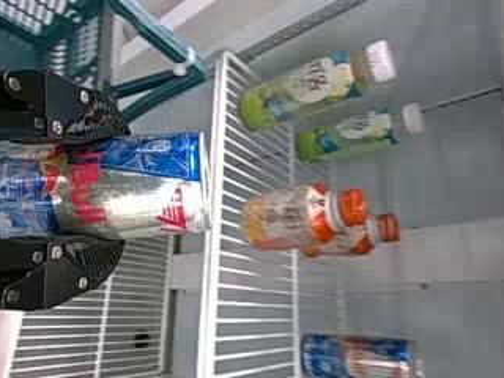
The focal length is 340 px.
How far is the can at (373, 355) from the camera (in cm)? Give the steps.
True size ~ 13.4 cm
Opposite edges: (301, 355), (418, 355)
Size in pixels = 418 - 301 = 117 px
Depth = focal length * true size / size in pixels = 340 * 13.4 / 117 = 38.9 cm
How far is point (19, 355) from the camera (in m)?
0.625
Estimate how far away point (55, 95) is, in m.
0.134
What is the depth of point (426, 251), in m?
0.526
